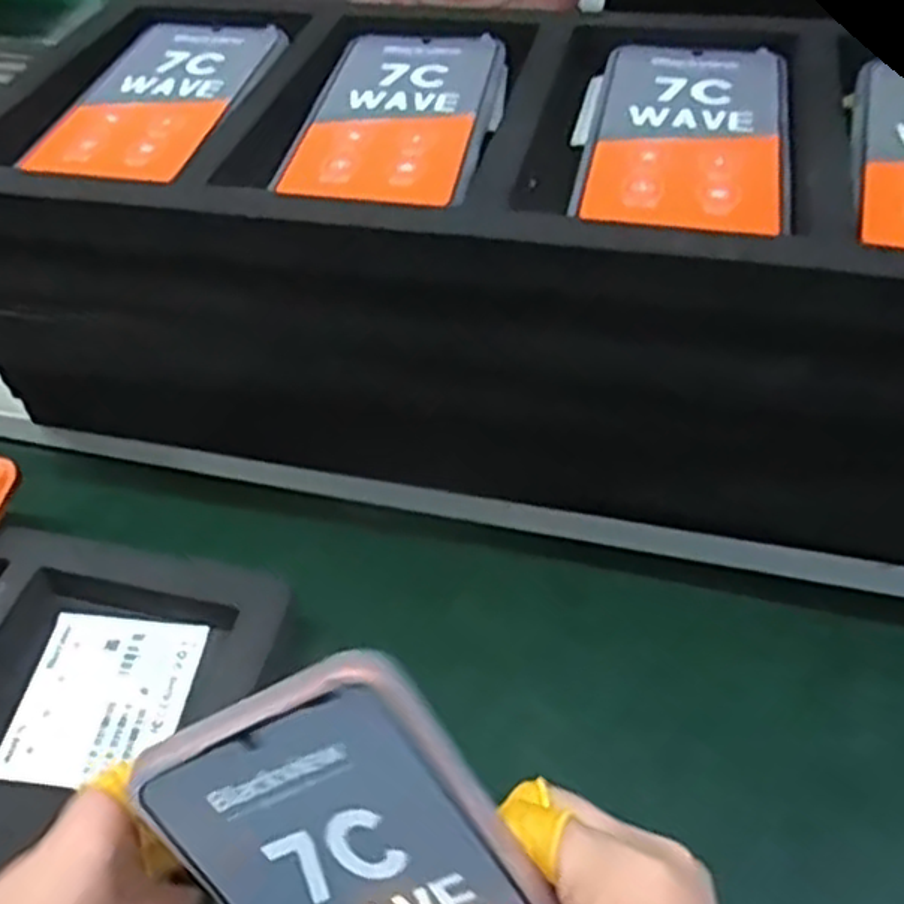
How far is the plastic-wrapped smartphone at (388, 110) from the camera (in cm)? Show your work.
Edges: (275, 190), (502, 44)
True span parallel to the image plane ≈ 12.0 cm
Span in pixels = √((502 − 275)² + (190 − 44)²) = 270 px
Focal length ≈ 920 px
Distance from the camera = focal length × true span / span in pixels = 920 × 12.0 / 270 = 40.9 cm
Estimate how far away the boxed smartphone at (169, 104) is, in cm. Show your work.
Edges: (18, 166), (286, 36)
True span parallel to the image plane ≈ 14.2 cm
Span in pixels = √((286 − 18)² + (166 − 36)²) = 298 px
Distance from the camera = focal length × true span / span in pixels = 920 × 14.2 / 298 = 43.8 cm
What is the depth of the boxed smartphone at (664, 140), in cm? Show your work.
Edges: (581, 157), (788, 157)
True span parallel to the image plane ≈ 8.6 cm
Span in pixels = 788 − 581 = 207 px
Distance from the camera = focal length × true span / span in pixels = 920 × 8.6 / 207 = 38.2 cm
